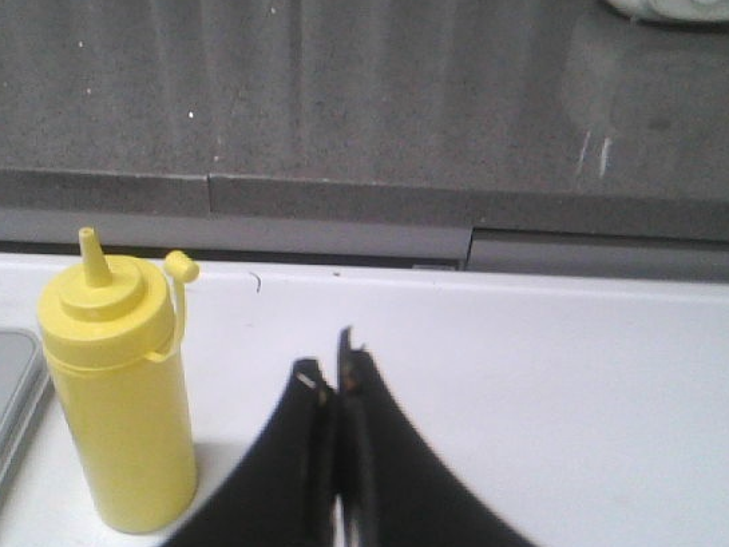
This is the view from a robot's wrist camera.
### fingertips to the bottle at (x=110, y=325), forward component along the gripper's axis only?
Approximately 0.159 m

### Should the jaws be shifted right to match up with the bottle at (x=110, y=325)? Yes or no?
No

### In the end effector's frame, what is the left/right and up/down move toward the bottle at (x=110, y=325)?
0.098 m to the left / 0.072 m down

